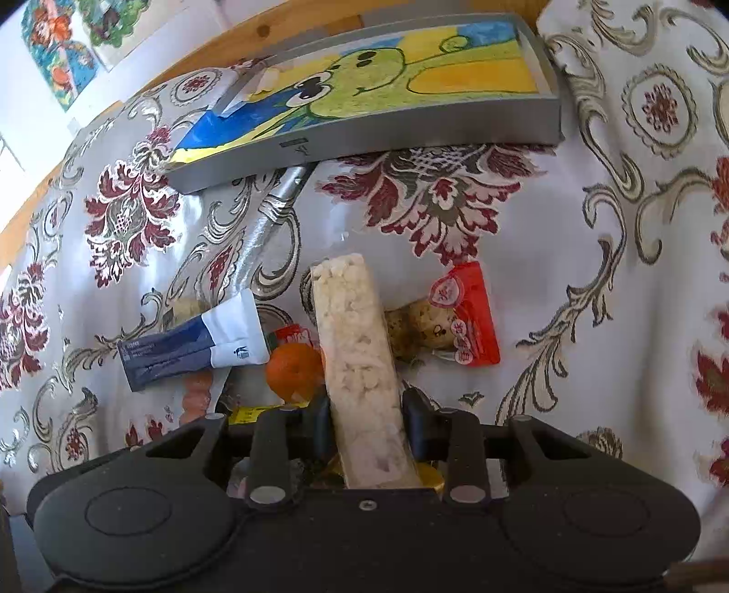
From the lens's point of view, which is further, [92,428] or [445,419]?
[92,428]

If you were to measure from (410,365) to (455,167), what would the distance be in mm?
120

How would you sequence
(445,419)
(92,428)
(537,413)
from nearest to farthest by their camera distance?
(445,419)
(537,413)
(92,428)

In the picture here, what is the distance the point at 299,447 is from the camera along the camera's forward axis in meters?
0.087

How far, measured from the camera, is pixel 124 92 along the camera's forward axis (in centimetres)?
45.2

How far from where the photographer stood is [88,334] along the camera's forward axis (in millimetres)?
255

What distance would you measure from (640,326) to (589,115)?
13.1 centimetres

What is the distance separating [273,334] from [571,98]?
10.09 inches

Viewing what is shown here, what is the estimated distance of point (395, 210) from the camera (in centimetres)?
20.2

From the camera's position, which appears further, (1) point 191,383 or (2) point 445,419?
(1) point 191,383

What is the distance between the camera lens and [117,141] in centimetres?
30.7

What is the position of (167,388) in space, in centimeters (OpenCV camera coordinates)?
(-16.6, 6.1, 24.2)

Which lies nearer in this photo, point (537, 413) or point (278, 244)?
point (537, 413)

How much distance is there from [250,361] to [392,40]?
0.392m

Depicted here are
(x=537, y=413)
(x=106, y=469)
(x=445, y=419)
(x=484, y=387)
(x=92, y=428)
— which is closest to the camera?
(x=106, y=469)

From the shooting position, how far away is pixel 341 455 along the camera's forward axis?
10.9 centimetres

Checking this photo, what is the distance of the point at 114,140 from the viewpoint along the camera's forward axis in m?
0.307

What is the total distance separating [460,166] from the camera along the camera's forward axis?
0.605 feet

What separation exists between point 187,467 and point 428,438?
63 mm

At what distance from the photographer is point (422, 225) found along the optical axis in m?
0.194

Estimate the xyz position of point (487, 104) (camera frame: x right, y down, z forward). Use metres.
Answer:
(0.068, -0.120, 0.160)

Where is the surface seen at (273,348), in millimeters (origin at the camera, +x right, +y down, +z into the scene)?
(-59, 22, 207)

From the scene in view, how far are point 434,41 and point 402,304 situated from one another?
32.2 centimetres
